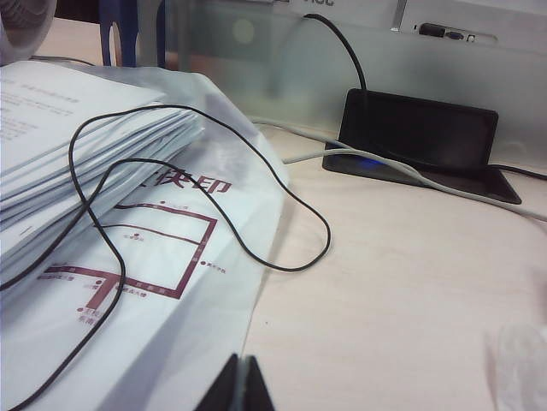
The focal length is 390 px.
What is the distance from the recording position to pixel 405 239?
0.409m

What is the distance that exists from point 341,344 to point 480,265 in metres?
0.187

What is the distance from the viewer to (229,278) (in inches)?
12.07

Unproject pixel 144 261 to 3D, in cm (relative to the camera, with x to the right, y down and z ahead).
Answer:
(-10.3, 4.1, 29.3)

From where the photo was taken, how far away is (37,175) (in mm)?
278

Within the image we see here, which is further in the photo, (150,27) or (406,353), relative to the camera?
(150,27)

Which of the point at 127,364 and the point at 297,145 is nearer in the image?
the point at 127,364

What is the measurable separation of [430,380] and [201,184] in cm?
26.3

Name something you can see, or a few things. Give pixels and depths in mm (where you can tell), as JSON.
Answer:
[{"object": "thin black looping wire", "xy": [286, 193]}, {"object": "blue light", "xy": [371, 157], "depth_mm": 555}]

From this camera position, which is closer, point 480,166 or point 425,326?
point 425,326

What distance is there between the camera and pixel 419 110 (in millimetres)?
586

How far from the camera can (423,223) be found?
17.32 inches

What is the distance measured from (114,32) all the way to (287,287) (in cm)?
41.1

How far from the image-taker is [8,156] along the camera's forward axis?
0.951 ft

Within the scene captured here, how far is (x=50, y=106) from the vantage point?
1.244ft

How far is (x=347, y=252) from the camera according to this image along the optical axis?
378mm

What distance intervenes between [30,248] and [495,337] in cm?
34.3

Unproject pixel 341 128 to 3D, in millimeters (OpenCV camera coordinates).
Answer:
(96, -122, 611)
